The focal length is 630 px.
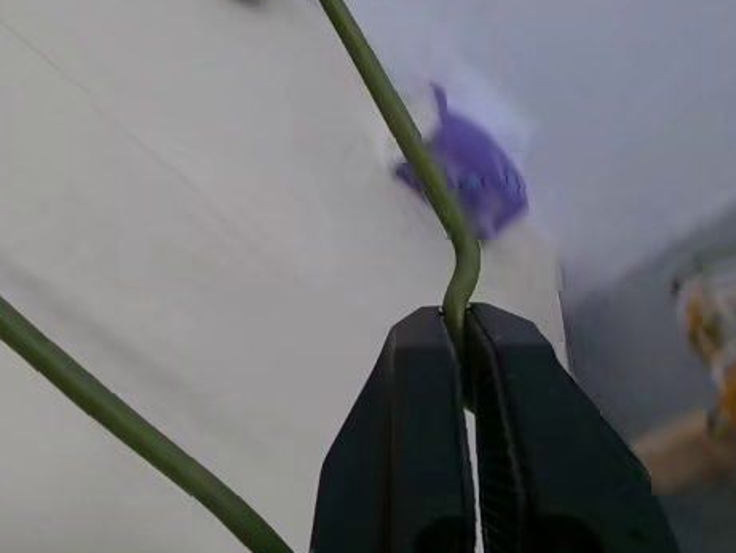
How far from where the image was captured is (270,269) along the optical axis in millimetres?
336

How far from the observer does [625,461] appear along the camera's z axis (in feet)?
0.213

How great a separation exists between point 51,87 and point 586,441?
303 millimetres

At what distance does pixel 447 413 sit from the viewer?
0.232ft

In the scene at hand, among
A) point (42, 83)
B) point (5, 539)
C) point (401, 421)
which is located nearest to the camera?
point (401, 421)

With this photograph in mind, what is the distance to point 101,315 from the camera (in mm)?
242

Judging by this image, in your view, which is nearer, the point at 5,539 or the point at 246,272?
the point at 5,539

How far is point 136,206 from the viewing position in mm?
292

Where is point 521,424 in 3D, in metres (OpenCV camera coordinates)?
(0.017, 0.016, 0.068)

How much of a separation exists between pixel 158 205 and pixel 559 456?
0.271 m

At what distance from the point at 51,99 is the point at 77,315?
11.7cm

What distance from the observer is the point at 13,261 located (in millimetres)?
227

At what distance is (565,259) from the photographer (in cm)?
79.1

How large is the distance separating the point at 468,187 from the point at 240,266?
289mm

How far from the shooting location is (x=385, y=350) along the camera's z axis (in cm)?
8.5

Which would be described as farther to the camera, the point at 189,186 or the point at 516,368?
the point at 189,186

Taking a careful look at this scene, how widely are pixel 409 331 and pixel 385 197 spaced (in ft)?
1.333

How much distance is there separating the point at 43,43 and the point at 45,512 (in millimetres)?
228

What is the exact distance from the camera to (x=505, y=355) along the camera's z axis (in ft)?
0.258

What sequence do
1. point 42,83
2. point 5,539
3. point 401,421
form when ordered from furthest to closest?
point 42,83, point 5,539, point 401,421

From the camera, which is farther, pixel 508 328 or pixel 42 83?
pixel 42 83

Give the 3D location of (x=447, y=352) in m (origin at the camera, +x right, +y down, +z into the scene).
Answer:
(0.010, 0.010, 0.081)

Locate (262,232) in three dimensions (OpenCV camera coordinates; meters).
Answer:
(-0.058, -0.024, 0.350)
